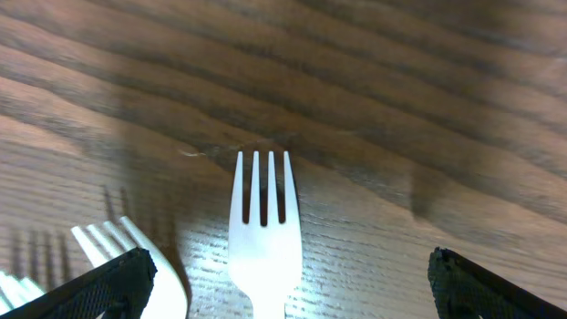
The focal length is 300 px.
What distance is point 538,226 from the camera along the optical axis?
11.1 centimetres

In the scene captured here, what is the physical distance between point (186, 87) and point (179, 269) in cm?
6.7

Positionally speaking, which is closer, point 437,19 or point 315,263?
point 437,19

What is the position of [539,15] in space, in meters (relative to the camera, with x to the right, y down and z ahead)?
(0.082, -0.046, 0.092)

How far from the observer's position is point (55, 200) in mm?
105

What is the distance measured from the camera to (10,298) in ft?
0.362

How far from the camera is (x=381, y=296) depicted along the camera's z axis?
117mm

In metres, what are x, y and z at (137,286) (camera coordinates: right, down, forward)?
(-0.043, 0.038, 0.088)

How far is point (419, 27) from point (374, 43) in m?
0.015

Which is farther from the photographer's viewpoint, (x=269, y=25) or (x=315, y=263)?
(x=315, y=263)

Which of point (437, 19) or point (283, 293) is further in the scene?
point (283, 293)

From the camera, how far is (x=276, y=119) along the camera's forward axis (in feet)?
0.325

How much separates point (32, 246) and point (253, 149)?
3.53 inches

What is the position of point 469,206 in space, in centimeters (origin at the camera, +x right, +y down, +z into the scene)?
(7.0, 1.8, 10.8)

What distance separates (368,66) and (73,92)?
0.314ft

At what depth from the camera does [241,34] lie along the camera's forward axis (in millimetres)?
92

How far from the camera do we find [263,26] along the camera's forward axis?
92 mm

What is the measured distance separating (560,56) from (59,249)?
0.187m

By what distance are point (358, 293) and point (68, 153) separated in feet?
0.386

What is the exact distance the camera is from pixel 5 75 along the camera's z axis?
3.71 inches

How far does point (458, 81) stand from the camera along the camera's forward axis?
0.097 m
